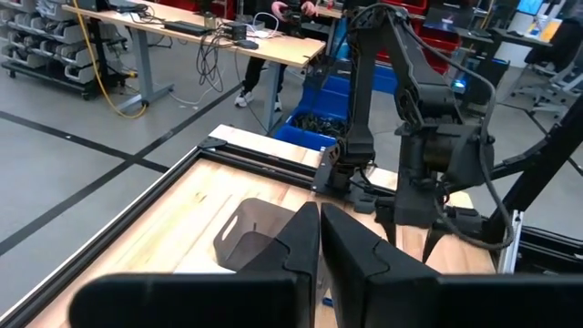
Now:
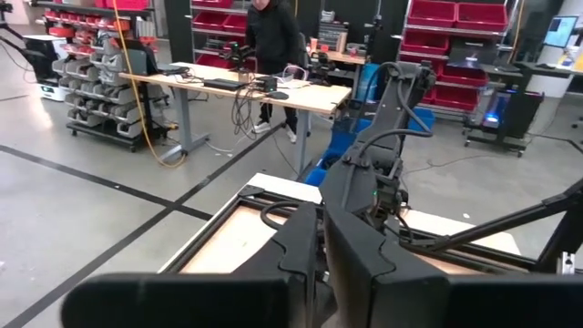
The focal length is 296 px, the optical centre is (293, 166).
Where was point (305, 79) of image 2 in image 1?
[277, 29]
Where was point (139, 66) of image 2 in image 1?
[87, 1]
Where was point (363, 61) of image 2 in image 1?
[340, 15]
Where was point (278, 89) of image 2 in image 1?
[247, 38]
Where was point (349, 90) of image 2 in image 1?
[323, 44]
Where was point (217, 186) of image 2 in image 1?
[181, 140]
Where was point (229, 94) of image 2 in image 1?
[193, 39]
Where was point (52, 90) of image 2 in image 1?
out of view
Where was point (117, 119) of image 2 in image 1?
[65, 61]
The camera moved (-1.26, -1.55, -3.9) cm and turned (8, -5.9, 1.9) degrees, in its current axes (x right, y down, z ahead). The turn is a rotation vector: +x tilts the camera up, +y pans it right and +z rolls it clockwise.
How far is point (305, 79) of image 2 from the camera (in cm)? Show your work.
Same point in image 1: (277, 29)
Lens distortion: small
Corrected for the turn = (277, 29) rotated by (-8, 5.9, -1.9) degrees = (304, 77)
Parallax in y = 77 - 79 = -2 px, too small to triangulate
Estimated depth ~ 256.9 cm
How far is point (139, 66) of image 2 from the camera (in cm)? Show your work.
Same point in image 1: (87, 1)
Lens distortion: small
Corrected for the turn = (87, 1) rotated by (-8, 5.9, -1.9) degrees = (136, 65)
Parallax in x = 136 - 139 = -3 px, too small to triangulate
Estimated depth ~ 238.0 cm
